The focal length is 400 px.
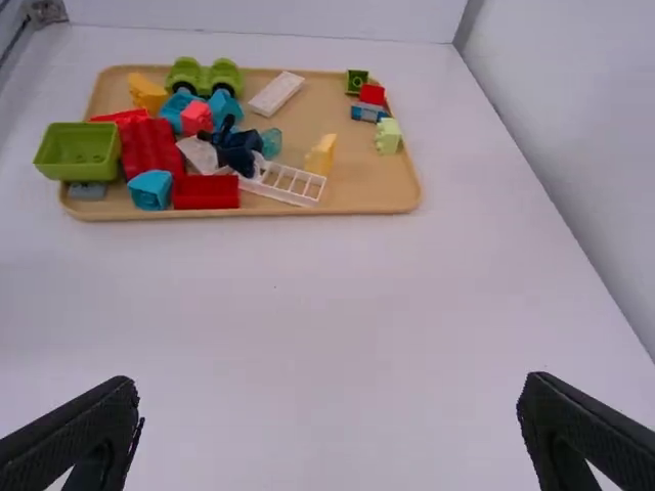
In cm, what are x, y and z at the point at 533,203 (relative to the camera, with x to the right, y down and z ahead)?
(25.4, -5.9, 49.4)

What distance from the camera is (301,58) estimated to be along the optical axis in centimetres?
62.1

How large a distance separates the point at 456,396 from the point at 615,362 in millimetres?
169

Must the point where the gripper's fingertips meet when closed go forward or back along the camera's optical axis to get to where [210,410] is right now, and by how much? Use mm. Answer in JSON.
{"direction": "forward", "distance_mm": 207}

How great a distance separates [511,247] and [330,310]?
0.223m

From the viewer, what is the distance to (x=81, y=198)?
39.4cm

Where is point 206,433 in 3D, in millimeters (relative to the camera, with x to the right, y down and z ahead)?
(-90, 134, 293)

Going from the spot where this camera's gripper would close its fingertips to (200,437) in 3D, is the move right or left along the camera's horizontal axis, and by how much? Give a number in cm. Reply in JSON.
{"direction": "left", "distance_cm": 9.5}

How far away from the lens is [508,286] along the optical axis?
1.344 feet

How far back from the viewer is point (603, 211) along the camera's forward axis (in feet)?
1.503

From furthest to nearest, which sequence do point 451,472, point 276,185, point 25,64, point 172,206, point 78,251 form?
point 25,64
point 276,185
point 172,206
point 78,251
point 451,472

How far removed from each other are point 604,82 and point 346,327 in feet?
1.330

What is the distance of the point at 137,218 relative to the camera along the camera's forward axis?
15.35 inches

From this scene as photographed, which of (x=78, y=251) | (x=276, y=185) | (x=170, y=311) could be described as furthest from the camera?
(x=276, y=185)

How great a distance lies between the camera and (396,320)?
0.369m

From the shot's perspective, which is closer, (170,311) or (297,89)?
(170,311)

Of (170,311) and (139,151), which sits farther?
(139,151)

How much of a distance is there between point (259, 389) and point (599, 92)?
490mm

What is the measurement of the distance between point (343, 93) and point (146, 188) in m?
0.320

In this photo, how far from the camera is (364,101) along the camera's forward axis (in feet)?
1.748

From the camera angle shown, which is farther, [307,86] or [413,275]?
[307,86]

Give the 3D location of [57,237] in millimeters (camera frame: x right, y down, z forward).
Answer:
(-254, -12, 373)

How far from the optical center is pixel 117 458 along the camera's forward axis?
0.281ft

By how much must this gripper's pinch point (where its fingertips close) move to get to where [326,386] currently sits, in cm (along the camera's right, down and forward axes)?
(-0.2, 7.5, 23.0)

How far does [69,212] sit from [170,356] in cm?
18.1

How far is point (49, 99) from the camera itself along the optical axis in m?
0.487

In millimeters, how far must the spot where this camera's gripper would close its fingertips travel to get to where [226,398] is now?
242
